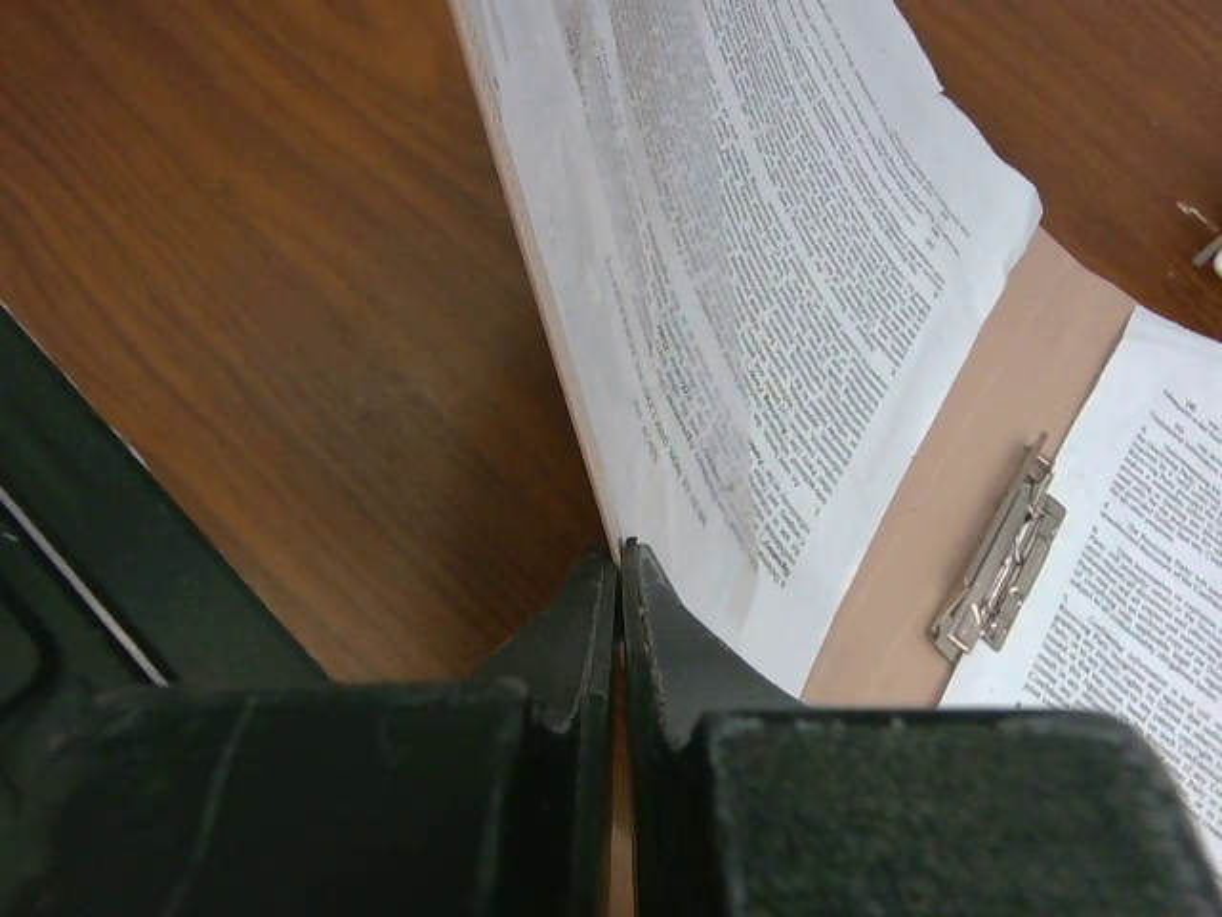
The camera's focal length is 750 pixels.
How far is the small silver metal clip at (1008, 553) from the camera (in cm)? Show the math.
Actual size ≈ 2.4 cm
Opposite edges: (984, 540), (1039, 570)
Size in pixels = sqrt((1039 - 984)^2 + (570 - 540)^2) = 63 px
Depth = focal length * actual size / size in pixels = 750 * 2.4 / 63 = 28.6 cm
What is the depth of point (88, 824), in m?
0.03
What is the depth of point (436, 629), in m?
0.24
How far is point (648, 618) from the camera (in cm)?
10.2
